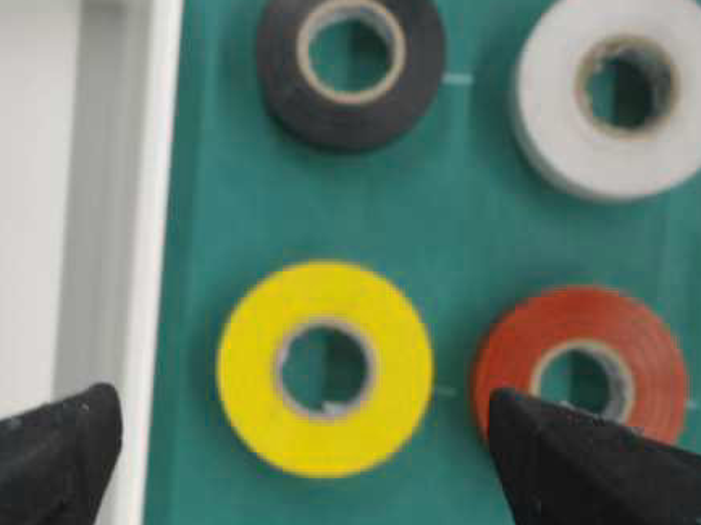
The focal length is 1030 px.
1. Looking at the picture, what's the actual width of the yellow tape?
75 mm
